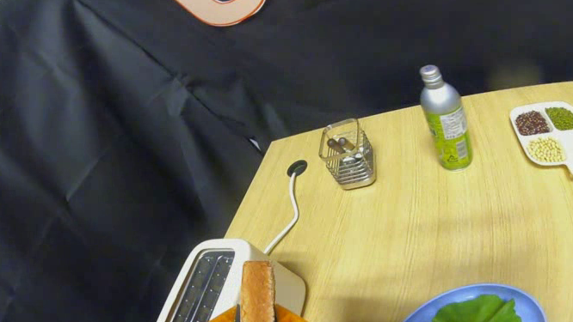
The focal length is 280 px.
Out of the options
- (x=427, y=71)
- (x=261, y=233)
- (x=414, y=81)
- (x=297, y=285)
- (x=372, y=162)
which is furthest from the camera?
(x=414, y=81)

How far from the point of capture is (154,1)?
26.87 inches

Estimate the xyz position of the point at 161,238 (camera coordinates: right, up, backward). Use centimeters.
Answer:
(-42.5, -29.7, -86.1)

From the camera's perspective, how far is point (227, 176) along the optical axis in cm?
107.8

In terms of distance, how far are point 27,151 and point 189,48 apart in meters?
0.664

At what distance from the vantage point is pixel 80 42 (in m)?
0.746

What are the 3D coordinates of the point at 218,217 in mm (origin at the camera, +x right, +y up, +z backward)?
(-260, -250, -1048)

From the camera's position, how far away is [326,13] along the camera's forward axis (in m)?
0.583

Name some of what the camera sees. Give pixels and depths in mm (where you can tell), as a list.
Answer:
- metal bottle (446, 118): 353 mm
- wooden table (430, 234): 366 mm
- clear holder (348, 153)
- white toaster (206, 286): 314 mm
- blue plate (523, 312)

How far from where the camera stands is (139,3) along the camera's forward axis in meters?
0.700

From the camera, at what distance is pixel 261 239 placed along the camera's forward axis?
0.564 m

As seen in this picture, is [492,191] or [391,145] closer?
[492,191]

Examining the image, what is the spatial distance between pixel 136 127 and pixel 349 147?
30.19 inches

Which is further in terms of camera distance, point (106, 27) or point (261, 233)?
point (106, 27)

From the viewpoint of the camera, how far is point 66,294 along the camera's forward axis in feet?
1.878

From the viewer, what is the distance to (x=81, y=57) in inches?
29.52

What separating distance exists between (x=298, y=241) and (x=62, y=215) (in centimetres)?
72.7

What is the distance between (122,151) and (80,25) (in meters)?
0.632
